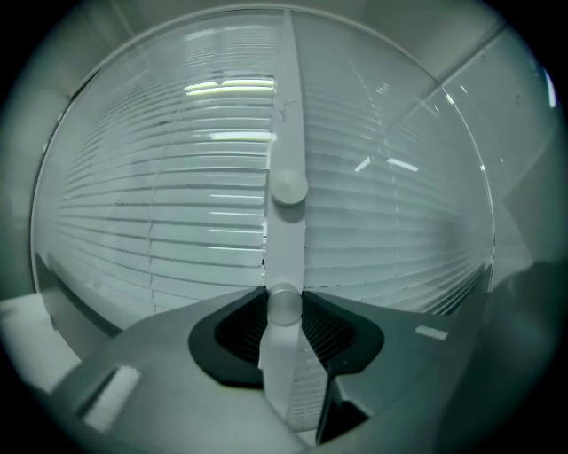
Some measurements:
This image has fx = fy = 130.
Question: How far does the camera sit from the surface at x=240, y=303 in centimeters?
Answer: 7.2 cm.

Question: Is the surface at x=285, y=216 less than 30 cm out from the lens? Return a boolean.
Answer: True

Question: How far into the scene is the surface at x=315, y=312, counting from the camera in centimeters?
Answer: I'd estimate 7.8 cm.

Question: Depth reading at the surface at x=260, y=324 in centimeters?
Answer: Approximately 9.1 cm.

